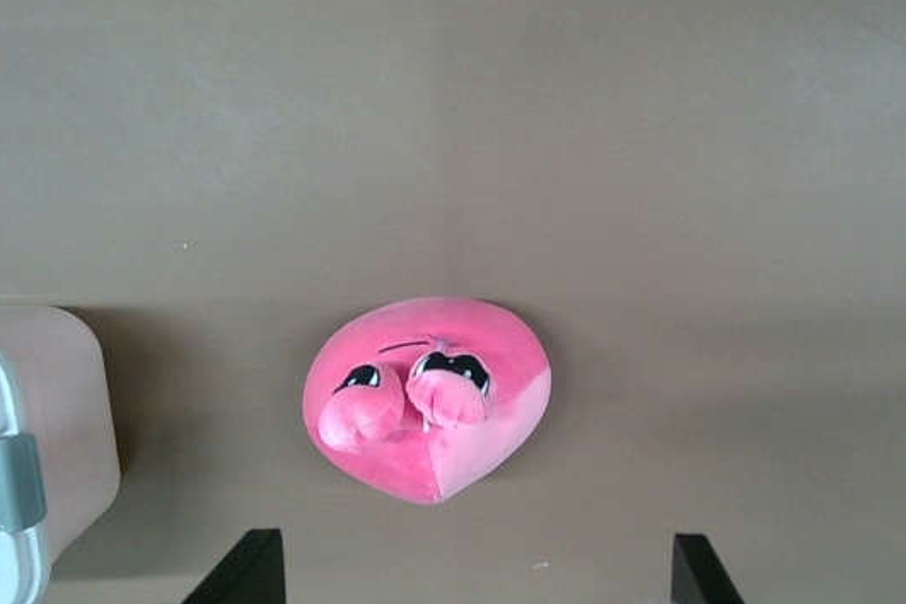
Reading the image from right to left, which do you come to first, the toy @ (429,388) or the grey clip @ (11,482)? Answer: The toy.
A tray lid slides in from the camera's right side. Which is hidden first: the toy @ (429,388) or the grey clip @ (11,482)? Answer: The toy.
